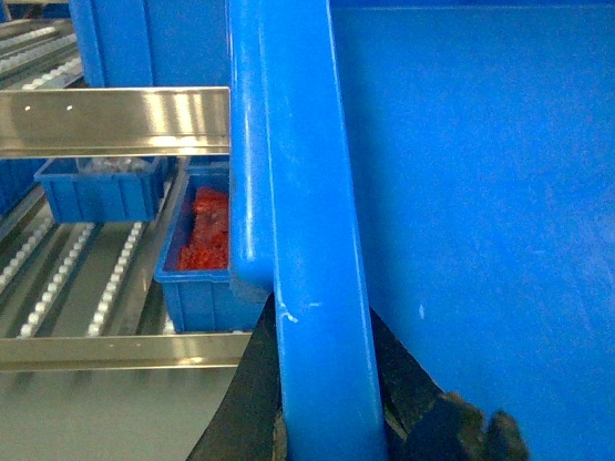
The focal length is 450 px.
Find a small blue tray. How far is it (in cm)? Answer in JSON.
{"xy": [101, 190], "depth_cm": 134.7}
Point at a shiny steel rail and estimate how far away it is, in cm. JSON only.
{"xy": [61, 120], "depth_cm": 62.9}
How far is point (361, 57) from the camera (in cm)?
27.6
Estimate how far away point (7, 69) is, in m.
1.01
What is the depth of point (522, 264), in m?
0.23
